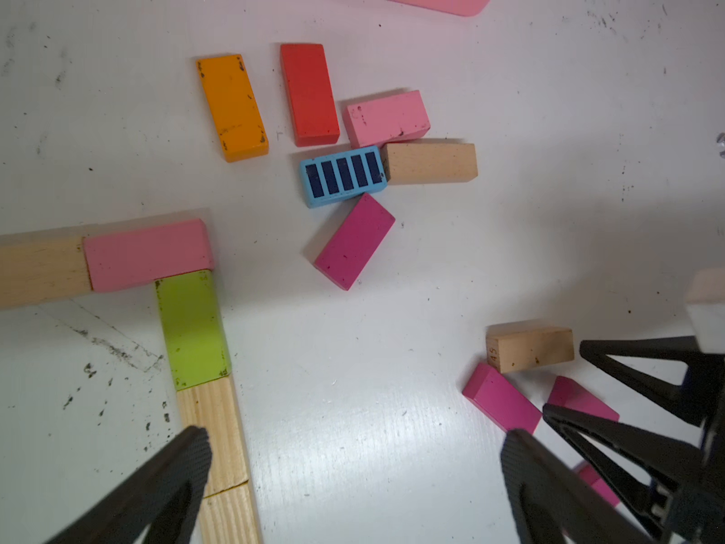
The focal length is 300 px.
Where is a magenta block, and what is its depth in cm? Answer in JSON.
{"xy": [490, 391], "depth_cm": 22.4}
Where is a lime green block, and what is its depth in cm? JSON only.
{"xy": [191, 320], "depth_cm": 17.4}
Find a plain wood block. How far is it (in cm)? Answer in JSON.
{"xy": [21, 274], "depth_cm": 15.6}
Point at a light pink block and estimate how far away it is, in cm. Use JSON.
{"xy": [137, 257], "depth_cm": 16.9}
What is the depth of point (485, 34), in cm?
26.1
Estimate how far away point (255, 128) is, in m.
0.19
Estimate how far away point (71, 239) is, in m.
0.16
